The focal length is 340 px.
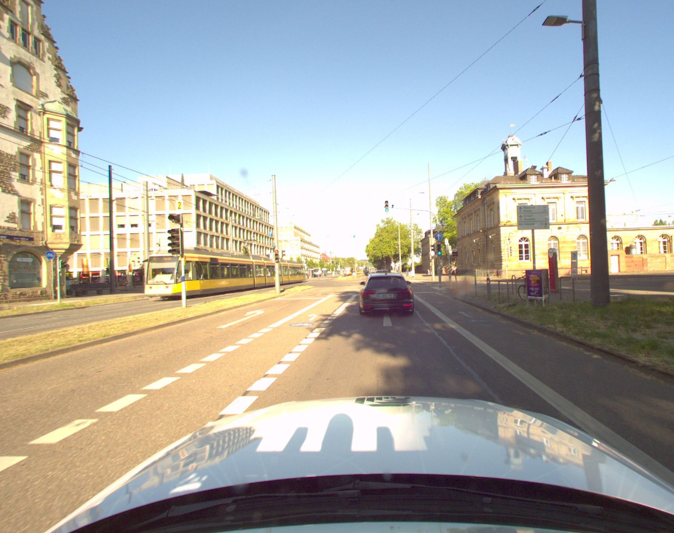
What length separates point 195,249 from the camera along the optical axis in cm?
2516

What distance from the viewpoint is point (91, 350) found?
747 centimetres

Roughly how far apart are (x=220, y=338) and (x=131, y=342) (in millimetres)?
1826

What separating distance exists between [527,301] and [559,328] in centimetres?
338

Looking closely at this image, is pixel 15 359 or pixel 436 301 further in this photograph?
pixel 436 301

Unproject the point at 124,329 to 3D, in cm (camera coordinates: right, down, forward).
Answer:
(-529, 157, 933)

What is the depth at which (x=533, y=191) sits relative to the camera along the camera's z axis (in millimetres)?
35882

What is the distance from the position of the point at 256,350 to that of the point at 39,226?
3187 cm

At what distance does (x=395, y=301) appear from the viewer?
34.3 feet

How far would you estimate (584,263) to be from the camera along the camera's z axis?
1380 inches

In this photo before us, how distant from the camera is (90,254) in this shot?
76.9 meters

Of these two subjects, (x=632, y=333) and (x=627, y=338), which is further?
(x=632, y=333)

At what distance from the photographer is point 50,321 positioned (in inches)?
530

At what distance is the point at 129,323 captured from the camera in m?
10.3

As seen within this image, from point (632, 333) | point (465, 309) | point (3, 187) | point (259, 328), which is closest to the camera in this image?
point (632, 333)

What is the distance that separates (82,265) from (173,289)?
62.1 metres

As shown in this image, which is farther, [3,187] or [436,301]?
[3,187]

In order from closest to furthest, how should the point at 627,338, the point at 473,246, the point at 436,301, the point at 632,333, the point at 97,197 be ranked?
1. the point at 627,338
2. the point at 632,333
3. the point at 436,301
4. the point at 473,246
5. the point at 97,197

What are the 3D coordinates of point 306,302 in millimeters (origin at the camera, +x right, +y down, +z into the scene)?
(-1381, 1767, 17179)

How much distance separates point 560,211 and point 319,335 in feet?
126

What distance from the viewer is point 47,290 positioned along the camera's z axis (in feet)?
99.4

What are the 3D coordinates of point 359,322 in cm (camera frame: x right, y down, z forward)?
(73, 164, 992)

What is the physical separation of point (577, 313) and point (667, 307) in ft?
7.25
